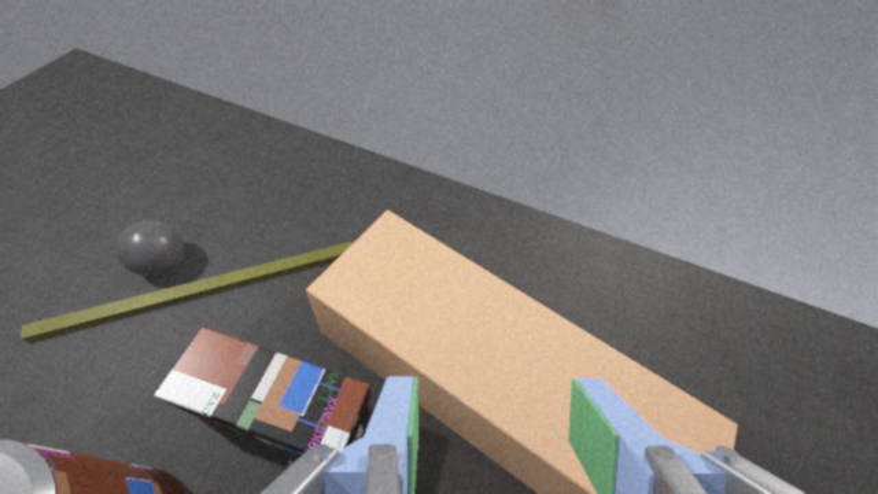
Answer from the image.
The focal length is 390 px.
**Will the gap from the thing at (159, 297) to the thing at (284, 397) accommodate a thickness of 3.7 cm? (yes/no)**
yes

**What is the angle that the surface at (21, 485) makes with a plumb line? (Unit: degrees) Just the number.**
90

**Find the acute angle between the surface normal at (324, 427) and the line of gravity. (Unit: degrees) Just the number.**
0

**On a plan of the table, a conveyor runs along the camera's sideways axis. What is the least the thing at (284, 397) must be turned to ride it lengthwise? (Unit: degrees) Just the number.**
17

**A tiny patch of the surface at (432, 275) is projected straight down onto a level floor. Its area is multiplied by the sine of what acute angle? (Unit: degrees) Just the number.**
90

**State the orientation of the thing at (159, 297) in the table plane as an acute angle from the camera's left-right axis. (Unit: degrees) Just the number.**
22

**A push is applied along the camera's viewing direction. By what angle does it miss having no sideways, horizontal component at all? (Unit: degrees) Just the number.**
35

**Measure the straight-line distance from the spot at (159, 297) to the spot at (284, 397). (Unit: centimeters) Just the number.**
15.5

